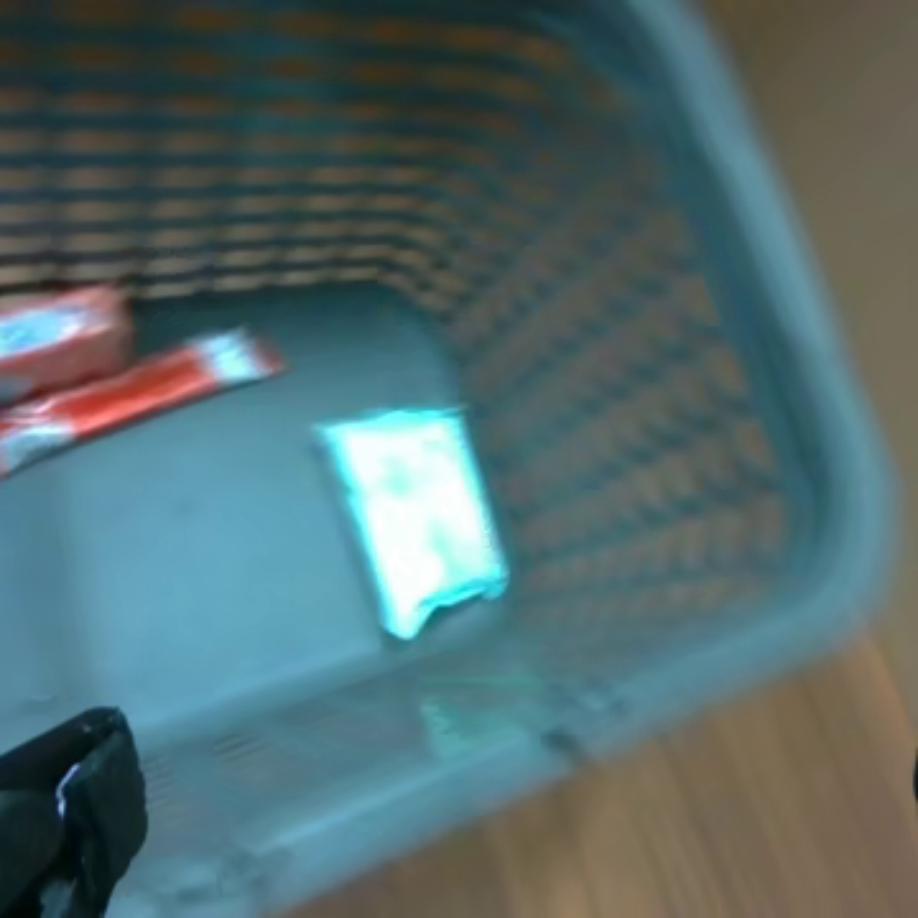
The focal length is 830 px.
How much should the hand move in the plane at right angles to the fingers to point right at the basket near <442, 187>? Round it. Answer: 2 in left / 0 in up
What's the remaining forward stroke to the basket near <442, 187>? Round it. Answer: 15 in
